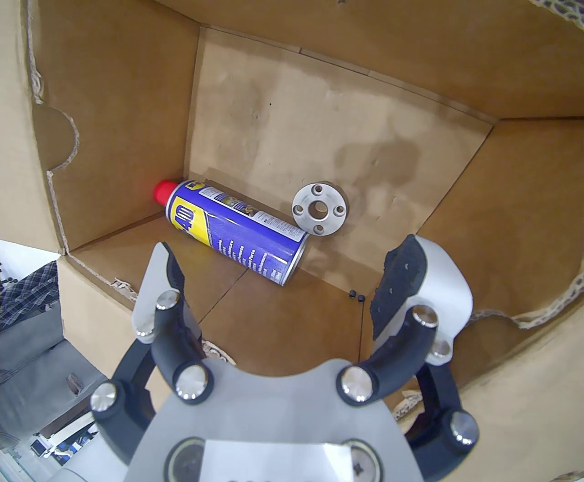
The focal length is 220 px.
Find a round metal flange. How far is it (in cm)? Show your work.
Location: (317, 211)
Edge pixels: (292, 209), (346, 209)
Apparent size = 346 − 292 = 54 px
True size ≈ 5.8 cm
Depth = focal length × true size / apparent size = 220 × 5.8 / 54 = 23.6 cm
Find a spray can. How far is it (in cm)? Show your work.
Location: (244, 233)
Edge pixels: (214, 248), (239, 200)
Apparent size = √((239 − 214)² + (248 − 200)²) = 54 px
True size ≈ 6.0 cm
Depth = focal length × true size / apparent size = 220 × 6.0 / 54 = 24.4 cm
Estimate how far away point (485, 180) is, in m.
0.143
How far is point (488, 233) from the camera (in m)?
0.119
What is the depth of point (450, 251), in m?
0.149
